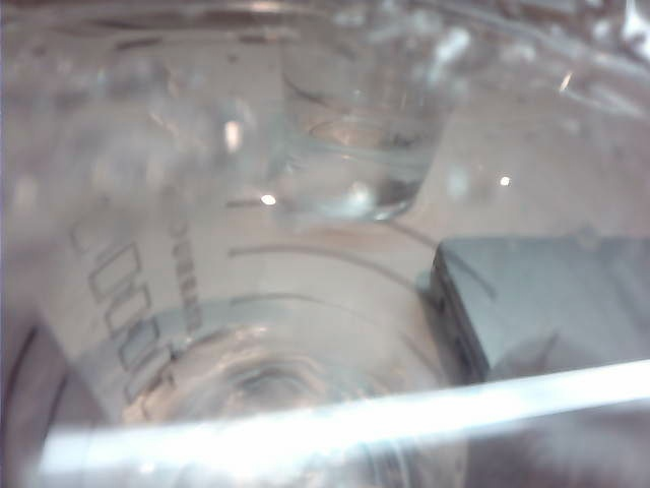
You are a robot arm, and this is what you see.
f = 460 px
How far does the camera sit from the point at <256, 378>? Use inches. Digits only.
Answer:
5.6
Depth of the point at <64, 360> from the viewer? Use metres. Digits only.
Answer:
0.141
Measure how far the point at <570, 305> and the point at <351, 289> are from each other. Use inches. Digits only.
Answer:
3.0
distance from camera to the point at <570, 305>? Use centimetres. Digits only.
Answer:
15.8
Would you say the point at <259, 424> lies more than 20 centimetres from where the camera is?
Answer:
no
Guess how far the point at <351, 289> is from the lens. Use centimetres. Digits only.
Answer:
17.6
